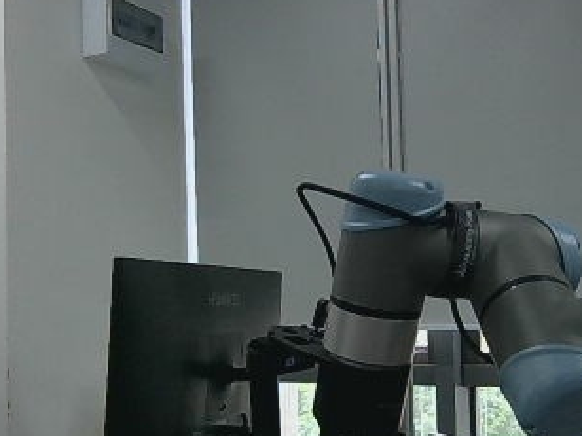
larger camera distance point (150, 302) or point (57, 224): Point (57, 224)
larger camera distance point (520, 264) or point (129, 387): Point (129, 387)
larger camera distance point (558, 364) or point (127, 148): Point (127, 148)
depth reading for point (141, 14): 113.5 inches
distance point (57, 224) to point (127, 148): 16.1 inches
